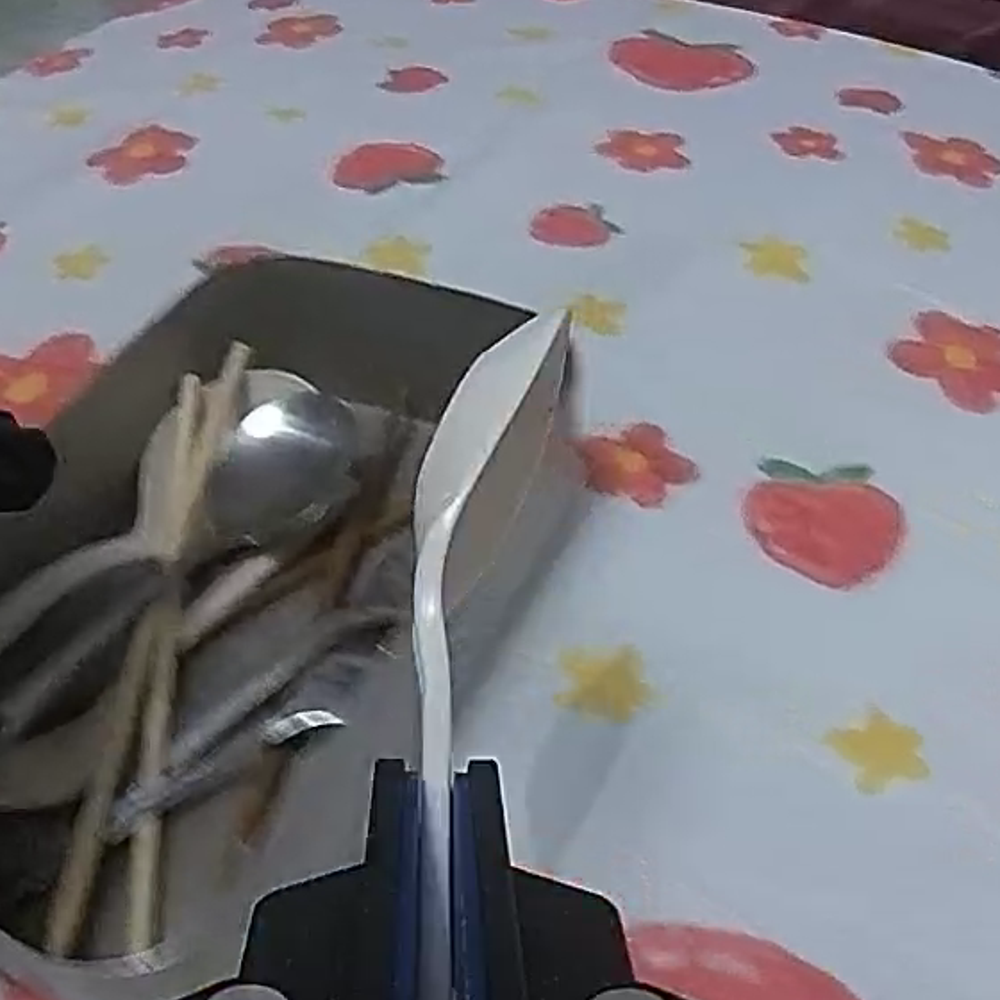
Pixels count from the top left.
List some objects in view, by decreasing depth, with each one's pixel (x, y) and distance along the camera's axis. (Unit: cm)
- wooden chopstick: [220, 404]; 32.1 cm
- metal spoon: [213, 749]; 26.9 cm
- wooden chopstick: [72, 899]; 23.5 cm

